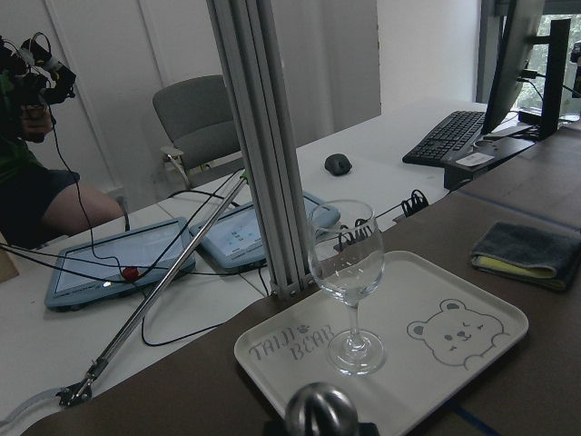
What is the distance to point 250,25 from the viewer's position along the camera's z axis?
470 mm

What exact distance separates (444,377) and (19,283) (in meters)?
0.903

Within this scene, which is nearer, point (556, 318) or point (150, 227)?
point (556, 318)

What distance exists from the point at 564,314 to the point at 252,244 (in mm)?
556

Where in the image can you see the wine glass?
(348, 272)

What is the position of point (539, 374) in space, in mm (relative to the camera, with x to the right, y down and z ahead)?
(274, 170, 464)

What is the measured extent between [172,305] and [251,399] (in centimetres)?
34.9

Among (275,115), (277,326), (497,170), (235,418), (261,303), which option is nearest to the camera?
(235,418)

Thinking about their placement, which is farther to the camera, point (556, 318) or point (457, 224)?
point (457, 224)

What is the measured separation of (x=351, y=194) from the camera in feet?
3.798

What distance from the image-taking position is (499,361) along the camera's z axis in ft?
1.598

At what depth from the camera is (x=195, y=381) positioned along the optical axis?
0.527 metres

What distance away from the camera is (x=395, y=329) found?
554 millimetres

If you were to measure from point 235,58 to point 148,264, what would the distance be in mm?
552

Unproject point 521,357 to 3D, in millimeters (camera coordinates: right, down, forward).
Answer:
(267, 159, 488)

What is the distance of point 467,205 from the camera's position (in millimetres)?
821

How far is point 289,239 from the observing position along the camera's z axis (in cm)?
59.8

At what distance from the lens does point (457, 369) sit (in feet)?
1.589
